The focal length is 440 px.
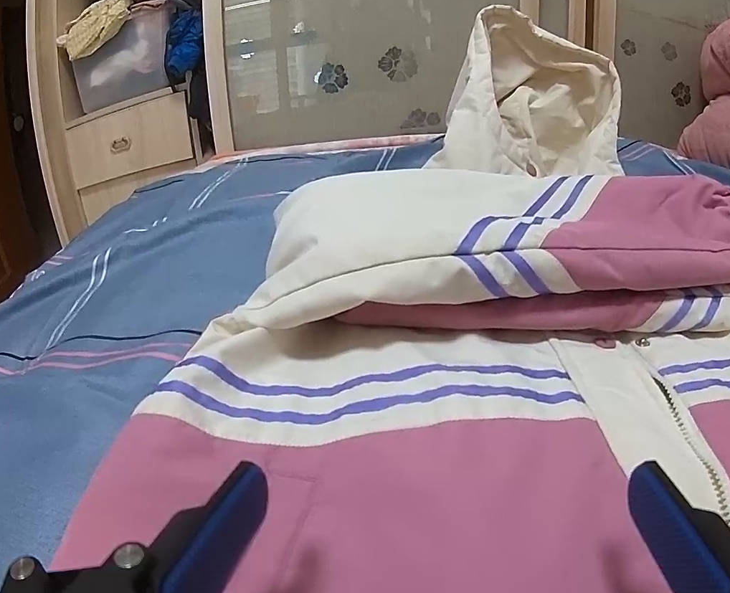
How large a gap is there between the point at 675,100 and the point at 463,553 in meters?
1.38

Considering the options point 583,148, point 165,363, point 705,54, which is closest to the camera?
point 165,363

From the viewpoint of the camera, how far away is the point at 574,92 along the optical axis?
503 mm

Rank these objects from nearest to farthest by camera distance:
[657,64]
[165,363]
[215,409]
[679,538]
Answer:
[679,538] → [215,409] → [165,363] → [657,64]

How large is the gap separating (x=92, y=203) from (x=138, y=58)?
44.6 cm

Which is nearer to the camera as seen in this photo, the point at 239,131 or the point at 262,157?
the point at 262,157

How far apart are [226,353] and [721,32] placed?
1.21 meters

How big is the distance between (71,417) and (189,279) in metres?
0.18

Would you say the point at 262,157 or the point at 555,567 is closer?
the point at 555,567

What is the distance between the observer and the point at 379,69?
98.0 cm

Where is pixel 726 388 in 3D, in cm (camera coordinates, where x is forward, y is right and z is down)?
(18.3, 20.0, 4.9)

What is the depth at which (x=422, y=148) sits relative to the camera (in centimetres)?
75.4

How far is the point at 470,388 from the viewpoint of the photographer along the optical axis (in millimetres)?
208

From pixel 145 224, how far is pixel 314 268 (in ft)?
1.45

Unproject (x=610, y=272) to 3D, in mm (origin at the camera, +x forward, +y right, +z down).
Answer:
(233, 143, -17)

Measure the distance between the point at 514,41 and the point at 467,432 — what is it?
1.820ft

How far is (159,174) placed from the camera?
113.1cm

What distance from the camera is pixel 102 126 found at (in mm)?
1051

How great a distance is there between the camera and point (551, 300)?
24.9cm

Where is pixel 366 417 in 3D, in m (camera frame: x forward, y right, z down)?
(0.196, 0.000, 0.054)

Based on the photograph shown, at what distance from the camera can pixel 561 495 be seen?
14.3 centimetres

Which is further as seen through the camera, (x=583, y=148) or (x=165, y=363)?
(x=583, y=148)

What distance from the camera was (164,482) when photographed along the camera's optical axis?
16.4 cm
